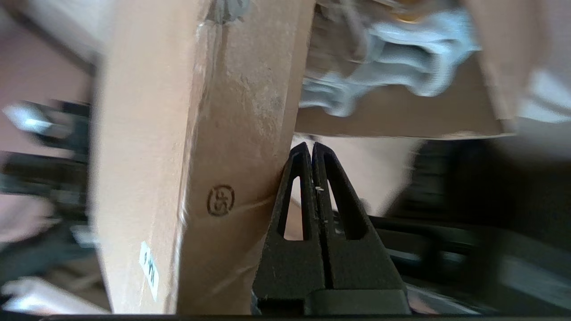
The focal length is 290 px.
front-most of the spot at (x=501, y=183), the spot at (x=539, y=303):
spot at (x=539, y=303)
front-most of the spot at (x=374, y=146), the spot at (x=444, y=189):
spot at (x=444, y=189)
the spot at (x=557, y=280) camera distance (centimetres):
23.1
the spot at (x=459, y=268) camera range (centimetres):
27.1
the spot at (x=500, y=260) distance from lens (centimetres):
25.2
